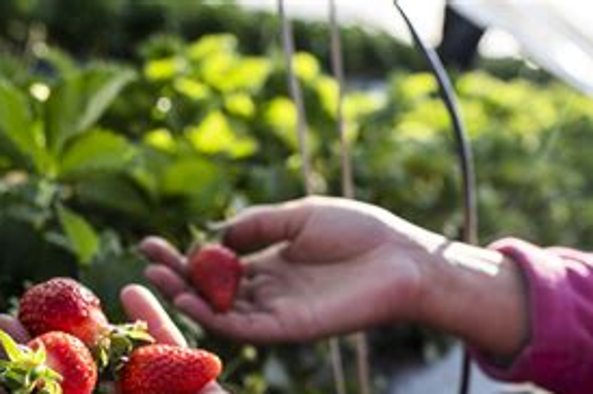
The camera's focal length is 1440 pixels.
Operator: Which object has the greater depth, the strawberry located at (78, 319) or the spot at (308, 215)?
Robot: The spot at (308, 215) is further away.
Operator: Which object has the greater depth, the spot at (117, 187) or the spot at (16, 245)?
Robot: The spot at (117, 187) is further away.
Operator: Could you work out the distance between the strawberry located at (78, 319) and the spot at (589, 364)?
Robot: Just about 29.3cm.
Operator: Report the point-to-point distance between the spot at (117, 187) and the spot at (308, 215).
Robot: Approximately 10.5cm.
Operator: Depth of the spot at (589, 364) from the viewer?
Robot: It's 71.2cm away.
